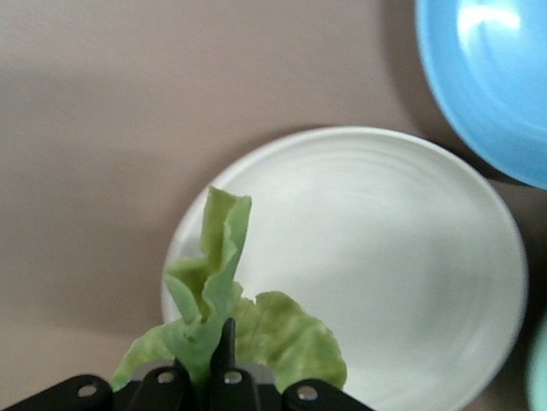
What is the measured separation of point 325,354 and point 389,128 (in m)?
0.14

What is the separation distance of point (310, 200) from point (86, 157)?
0.13 metres

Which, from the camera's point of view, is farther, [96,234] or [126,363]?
[96,234]

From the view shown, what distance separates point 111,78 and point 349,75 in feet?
0.42

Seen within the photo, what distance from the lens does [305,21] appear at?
0.23 m

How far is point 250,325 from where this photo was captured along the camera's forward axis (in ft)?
0.50

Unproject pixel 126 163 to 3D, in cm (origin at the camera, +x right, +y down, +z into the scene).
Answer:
(-8.3, -2.4, 24.9)

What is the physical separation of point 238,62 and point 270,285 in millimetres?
126

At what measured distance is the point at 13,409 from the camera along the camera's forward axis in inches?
3.93

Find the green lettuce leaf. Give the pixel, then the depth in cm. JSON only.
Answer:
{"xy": [212, 298], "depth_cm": 13.3}

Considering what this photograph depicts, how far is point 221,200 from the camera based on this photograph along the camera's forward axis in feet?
0.49

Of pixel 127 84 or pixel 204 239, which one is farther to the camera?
pixel 127 84

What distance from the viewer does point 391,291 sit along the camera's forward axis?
0.27 m

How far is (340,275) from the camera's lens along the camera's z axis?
0.26 m

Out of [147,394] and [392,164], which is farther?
[392,164]

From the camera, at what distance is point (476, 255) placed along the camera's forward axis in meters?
0.26

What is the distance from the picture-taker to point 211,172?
25.3 cm

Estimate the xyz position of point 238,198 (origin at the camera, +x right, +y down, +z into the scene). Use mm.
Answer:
(-12, -2, 148)
